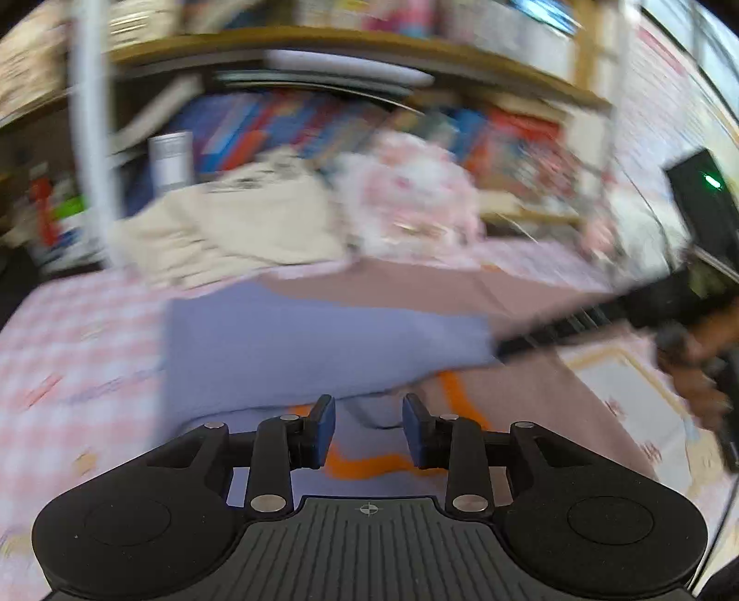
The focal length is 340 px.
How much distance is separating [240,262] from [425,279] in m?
0.24

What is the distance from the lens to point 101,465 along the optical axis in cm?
18.6

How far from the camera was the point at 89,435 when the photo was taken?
204mm

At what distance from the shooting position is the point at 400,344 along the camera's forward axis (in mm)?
314

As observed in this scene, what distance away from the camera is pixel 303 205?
452 mm

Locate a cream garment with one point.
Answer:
(240,231)

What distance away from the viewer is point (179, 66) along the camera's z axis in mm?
374

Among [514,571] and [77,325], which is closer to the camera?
[514,571]

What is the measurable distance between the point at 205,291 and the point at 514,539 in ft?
1.36

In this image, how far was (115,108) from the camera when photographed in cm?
34.7

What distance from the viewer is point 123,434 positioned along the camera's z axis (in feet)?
0.70

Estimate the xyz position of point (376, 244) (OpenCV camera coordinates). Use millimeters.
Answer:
(8, -101, 462)

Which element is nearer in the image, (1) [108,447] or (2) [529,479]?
(2) [529,479]

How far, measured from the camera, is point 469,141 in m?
0.56

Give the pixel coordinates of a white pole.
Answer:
(93, 130)

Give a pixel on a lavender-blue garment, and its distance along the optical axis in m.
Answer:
(300, 342), 0.313 m

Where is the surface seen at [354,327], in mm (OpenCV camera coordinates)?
(-16, 8, 335)

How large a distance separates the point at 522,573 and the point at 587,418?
0.28 metres

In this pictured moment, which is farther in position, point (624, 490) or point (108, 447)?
point (108, 447)

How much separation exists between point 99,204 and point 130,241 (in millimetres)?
88

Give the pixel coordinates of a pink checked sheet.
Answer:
(69, 361)
